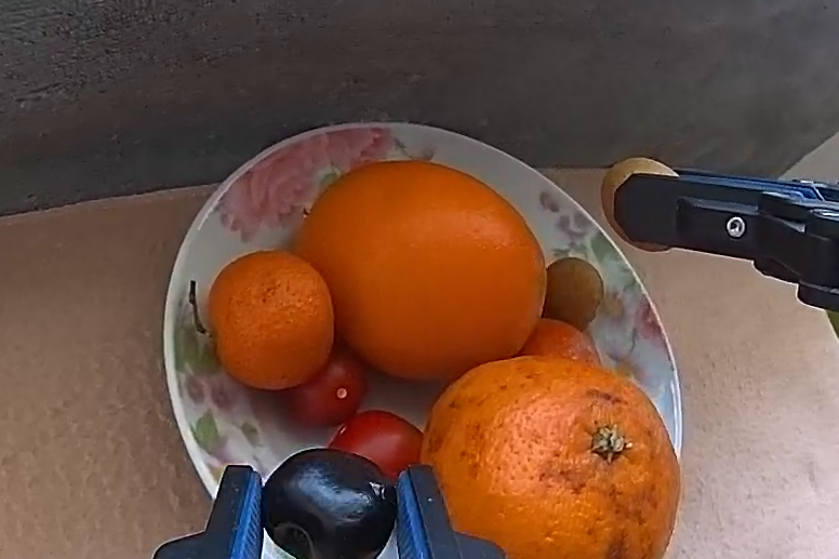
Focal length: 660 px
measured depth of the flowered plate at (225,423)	17 cm
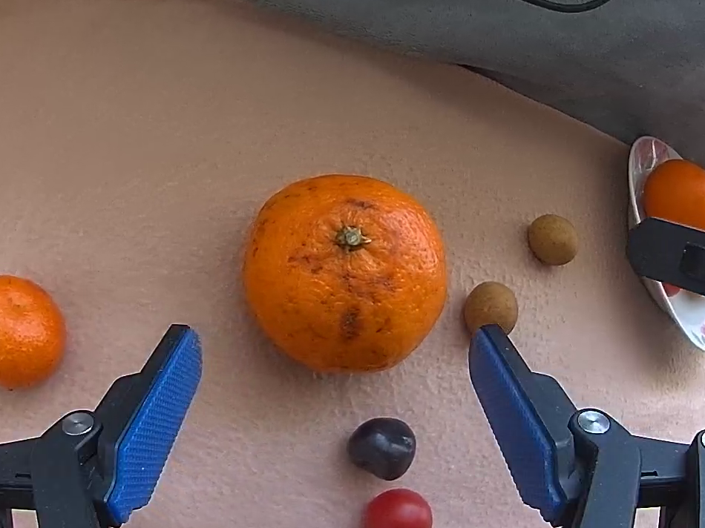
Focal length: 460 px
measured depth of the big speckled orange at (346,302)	13 cm
